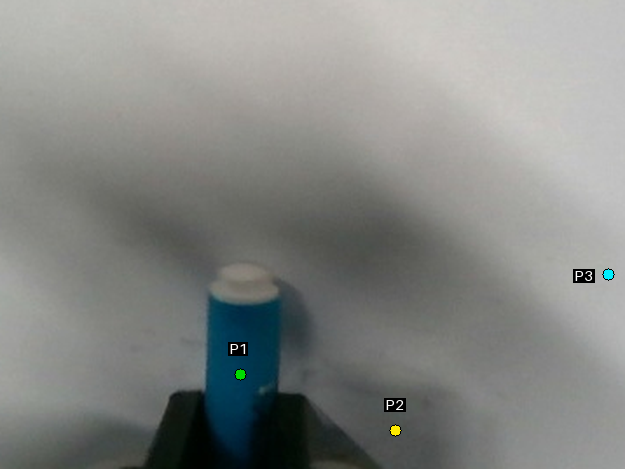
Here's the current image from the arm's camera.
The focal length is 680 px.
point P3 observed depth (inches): 6.1
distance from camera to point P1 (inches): 5.7
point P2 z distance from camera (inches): 6.4
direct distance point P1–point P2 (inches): 1.7
